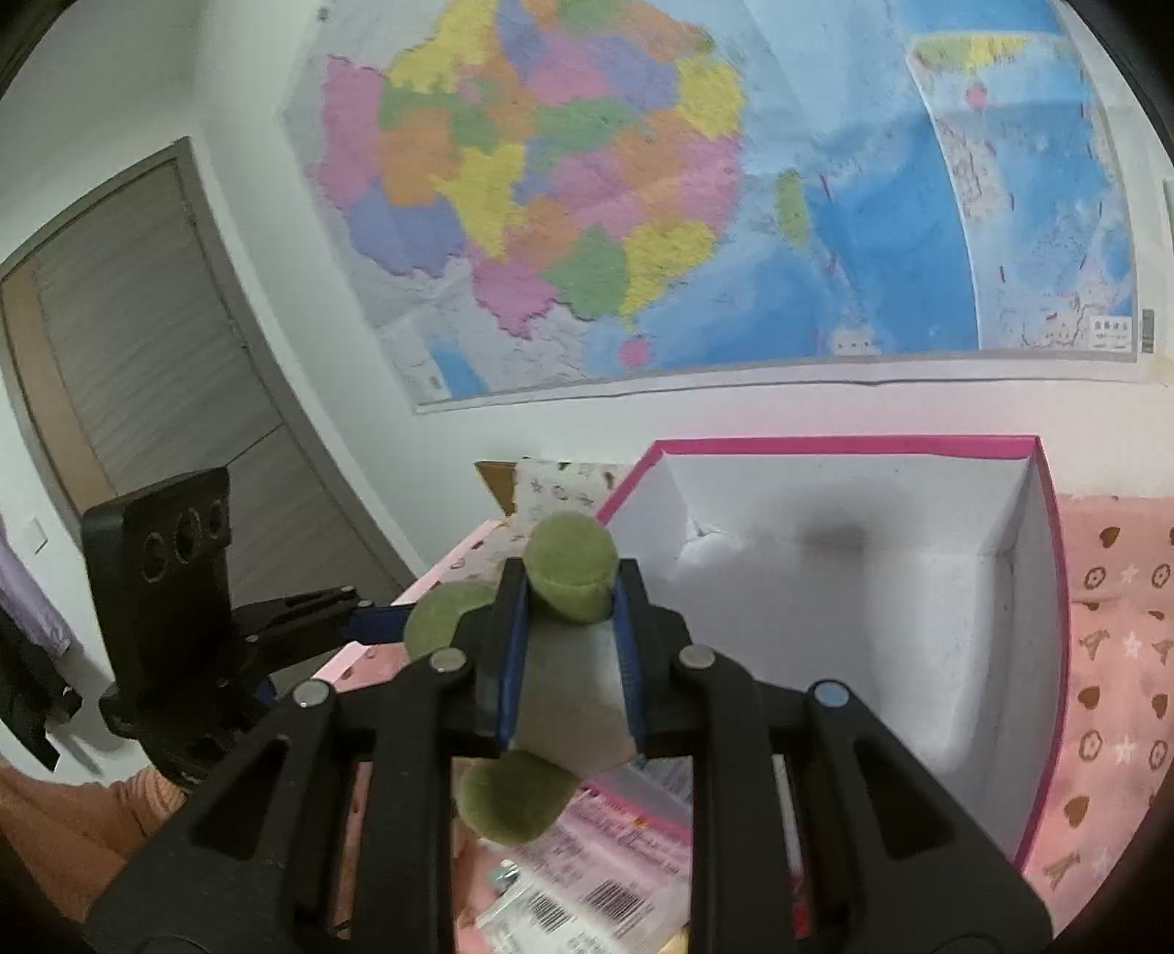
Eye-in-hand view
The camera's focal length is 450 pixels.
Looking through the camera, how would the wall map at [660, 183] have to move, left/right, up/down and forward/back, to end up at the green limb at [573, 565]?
Left: 62 millimeters, then down: 216 millimeters, then back: 153 millimeters

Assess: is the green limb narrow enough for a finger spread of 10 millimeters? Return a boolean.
False

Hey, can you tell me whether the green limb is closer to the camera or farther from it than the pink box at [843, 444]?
Closer

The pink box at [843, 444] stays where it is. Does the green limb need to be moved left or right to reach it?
Right

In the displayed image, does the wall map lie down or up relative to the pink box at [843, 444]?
Up

